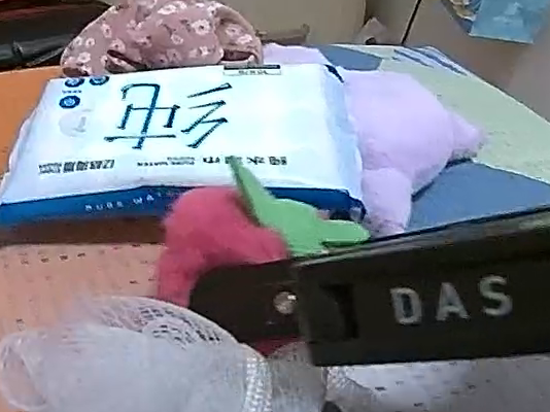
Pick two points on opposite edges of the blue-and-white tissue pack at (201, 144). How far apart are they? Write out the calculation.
Actual size ≈ 12.1 cm
Opposite edges: (12, 154), (355, 137)
Size in the image = √((355 − 12)² + (154 − 137)²) = 343 px
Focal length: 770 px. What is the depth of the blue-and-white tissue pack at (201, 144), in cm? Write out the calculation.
Depth = focal length × actual size ÷ size in the image = 770 × 12.1 ÷ 343 = 27.2 cm
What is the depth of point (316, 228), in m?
0.207
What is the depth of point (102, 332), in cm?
13.9
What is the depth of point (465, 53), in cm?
104.9
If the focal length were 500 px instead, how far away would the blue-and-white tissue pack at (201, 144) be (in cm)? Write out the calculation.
Depth = focal length × actual size ÷ size in the image = 500 × 12.1 ÷ 343 = 17.6 cm
